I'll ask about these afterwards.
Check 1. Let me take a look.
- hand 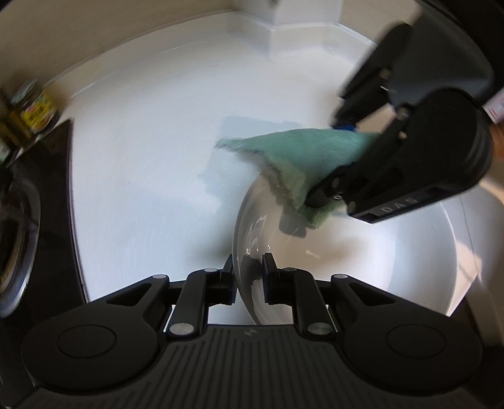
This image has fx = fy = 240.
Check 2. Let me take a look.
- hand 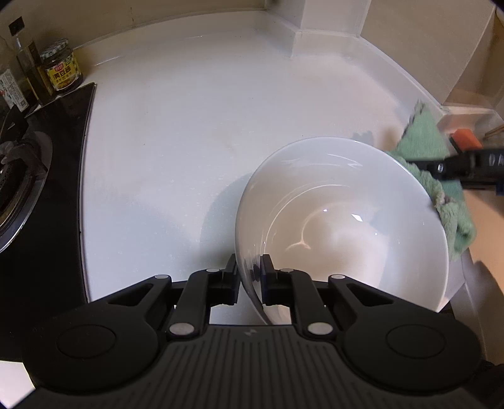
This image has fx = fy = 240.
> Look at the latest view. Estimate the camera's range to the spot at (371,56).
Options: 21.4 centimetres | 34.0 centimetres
34.0 centimetres
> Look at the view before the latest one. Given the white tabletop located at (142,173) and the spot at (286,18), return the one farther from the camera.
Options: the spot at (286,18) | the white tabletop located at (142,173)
the spot at (286,18)
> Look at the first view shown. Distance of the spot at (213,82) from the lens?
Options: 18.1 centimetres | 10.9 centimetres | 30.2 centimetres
30.2 centimetres
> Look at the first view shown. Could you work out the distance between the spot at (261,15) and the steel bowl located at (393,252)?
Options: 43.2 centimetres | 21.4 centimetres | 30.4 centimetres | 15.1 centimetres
43.2 centimetres
